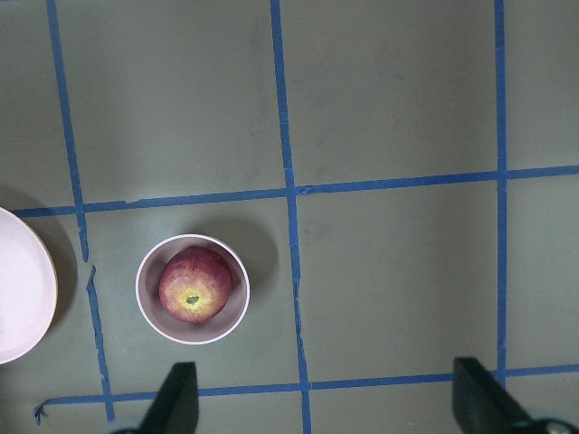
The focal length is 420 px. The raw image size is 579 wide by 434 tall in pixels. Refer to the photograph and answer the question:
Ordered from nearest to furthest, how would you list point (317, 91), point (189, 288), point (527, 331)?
point (189, 288) < point (317, 91) < point (527, 331)

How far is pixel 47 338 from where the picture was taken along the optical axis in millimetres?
503

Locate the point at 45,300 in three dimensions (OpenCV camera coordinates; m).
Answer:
(-0.283, 0.095, 0.485)

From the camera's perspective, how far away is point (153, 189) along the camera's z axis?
475 millimetres

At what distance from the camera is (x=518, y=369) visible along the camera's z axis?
1.628ft

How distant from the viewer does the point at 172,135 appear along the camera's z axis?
465mm

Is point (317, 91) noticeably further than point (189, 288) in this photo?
Yes

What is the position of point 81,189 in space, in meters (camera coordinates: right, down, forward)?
(-0.237, -0.033, 0.476)

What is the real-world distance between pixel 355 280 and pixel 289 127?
0.190 meters

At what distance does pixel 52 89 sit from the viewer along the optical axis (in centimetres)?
46.0

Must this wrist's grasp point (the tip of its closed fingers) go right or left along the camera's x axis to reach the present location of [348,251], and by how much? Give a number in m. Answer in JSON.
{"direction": "right", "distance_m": 0.054}

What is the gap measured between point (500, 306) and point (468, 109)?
0.228 m

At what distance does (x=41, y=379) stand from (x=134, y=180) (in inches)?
10.82

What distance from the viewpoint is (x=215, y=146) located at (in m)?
0.466

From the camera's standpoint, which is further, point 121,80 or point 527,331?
point 527,331

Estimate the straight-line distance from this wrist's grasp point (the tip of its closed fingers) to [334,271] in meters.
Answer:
0.325

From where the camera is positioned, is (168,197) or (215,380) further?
(215,380)

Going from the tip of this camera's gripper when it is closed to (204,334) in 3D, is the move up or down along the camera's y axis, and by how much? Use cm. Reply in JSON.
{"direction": "down", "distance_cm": 6.9}

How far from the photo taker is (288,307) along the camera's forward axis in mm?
492

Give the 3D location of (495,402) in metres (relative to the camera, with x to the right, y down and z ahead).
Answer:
(0.057, 0.051, 0.116)

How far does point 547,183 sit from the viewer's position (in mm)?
463

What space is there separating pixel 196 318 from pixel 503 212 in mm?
354

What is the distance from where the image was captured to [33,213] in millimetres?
481

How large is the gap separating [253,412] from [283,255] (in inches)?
7.91

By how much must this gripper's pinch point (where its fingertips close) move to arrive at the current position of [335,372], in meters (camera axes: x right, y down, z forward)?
(0.041, 0.126, 0.342)

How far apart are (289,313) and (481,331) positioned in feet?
0.738

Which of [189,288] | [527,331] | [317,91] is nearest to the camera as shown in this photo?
[189,288]
